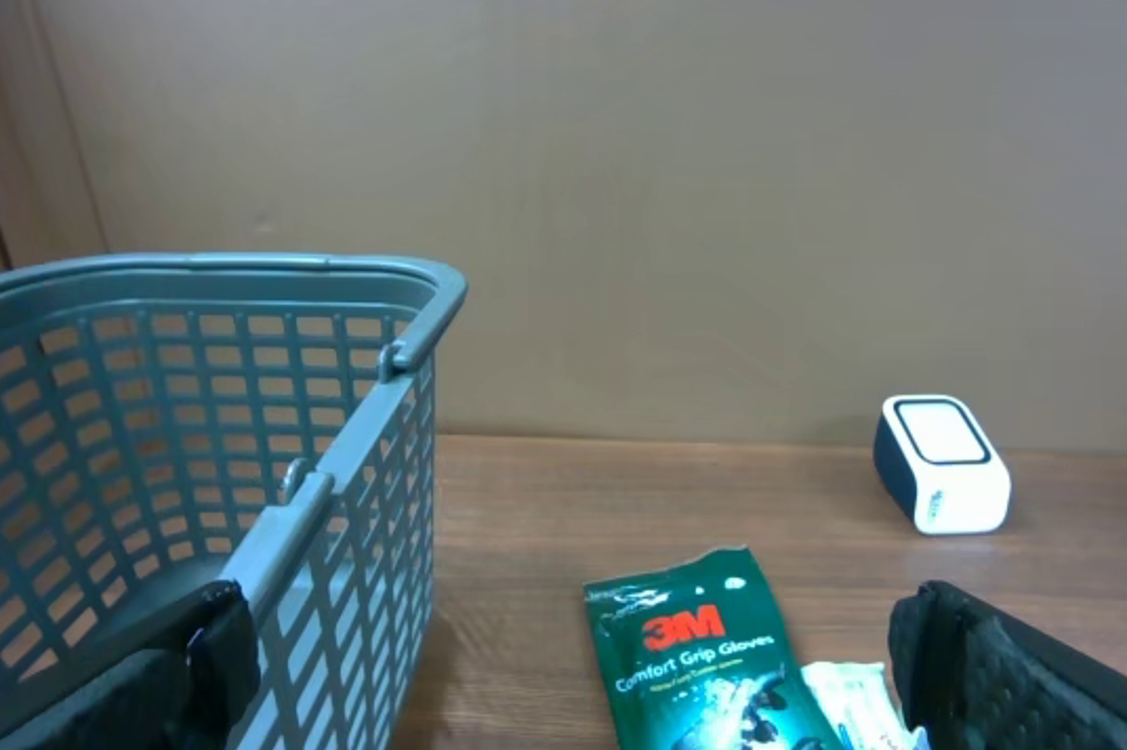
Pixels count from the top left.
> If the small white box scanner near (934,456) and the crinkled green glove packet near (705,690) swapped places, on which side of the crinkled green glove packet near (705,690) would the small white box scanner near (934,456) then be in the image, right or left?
Left.
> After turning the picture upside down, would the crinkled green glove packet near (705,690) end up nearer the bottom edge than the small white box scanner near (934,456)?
No.
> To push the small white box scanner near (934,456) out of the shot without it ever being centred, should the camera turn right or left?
Left.
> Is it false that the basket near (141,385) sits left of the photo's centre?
No.
